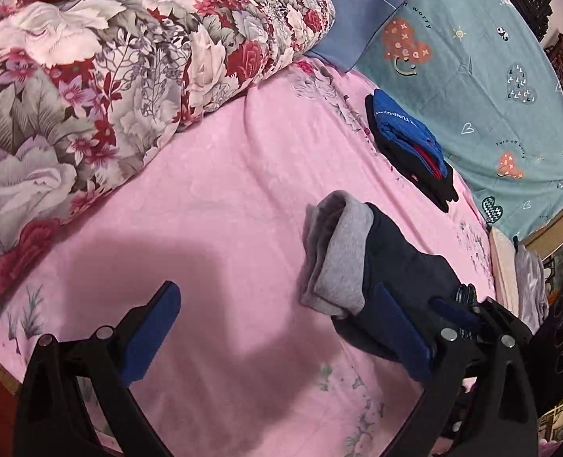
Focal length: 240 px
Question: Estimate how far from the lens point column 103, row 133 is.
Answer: Approximately 9.4 centimeters

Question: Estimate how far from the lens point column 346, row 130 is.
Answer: Approximately 38.9 centimeters

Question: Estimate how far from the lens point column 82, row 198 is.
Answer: Approximately 9.7 centimeters

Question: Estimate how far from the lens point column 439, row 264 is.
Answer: Approximately 30.7 centimeters

